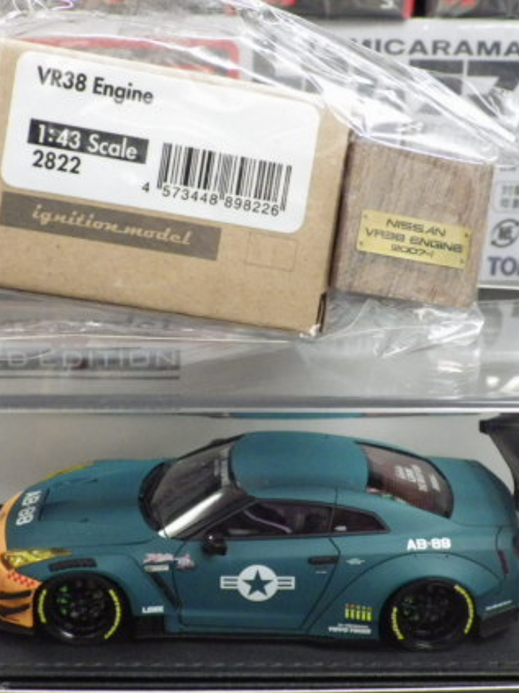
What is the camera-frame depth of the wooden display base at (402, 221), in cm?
24.9
